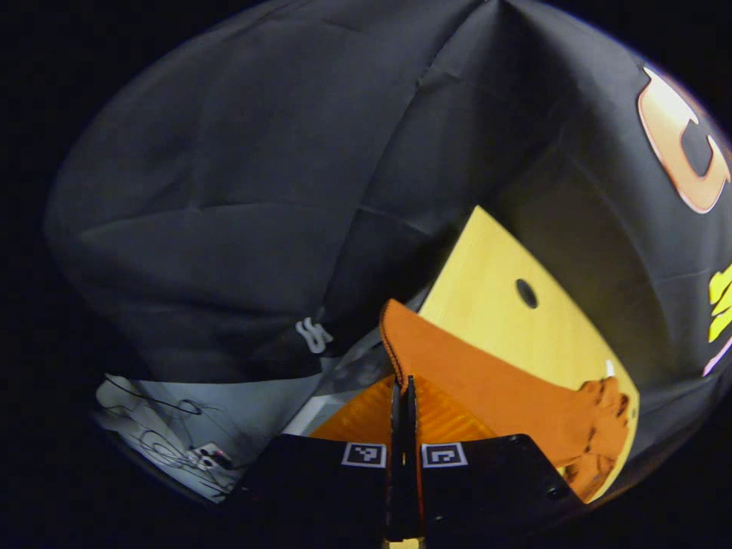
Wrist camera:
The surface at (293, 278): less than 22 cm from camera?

Nope

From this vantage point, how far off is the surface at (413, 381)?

12.3 cm

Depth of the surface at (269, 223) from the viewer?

36.3 cm

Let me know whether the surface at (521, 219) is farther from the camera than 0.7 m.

Nope

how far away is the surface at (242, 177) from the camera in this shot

26.9 cm

